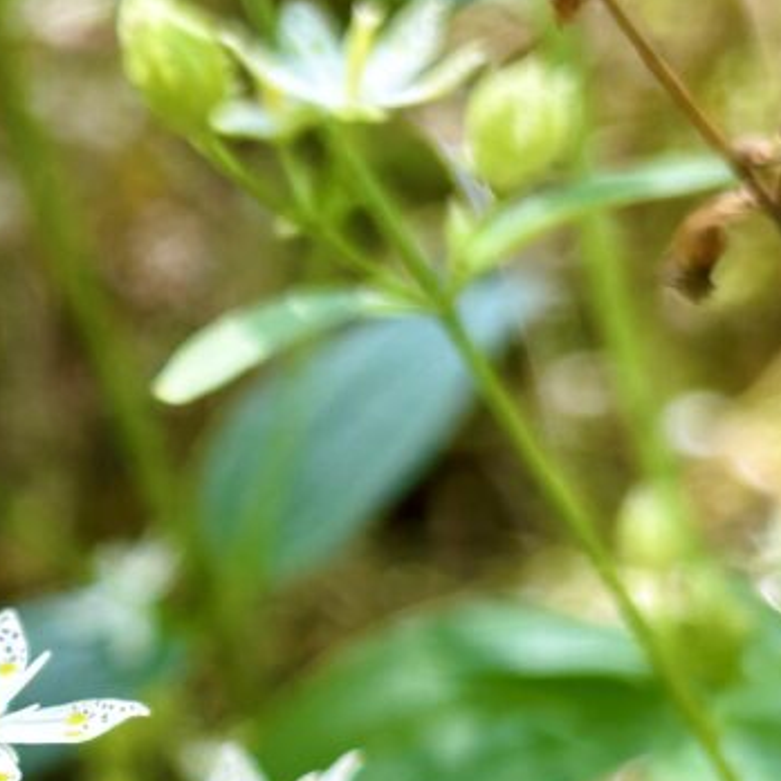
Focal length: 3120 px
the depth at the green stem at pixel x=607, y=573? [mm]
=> 220mm
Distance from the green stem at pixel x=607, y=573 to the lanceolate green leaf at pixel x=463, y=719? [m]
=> 0.058m
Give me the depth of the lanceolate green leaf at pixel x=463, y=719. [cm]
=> 27.8cm
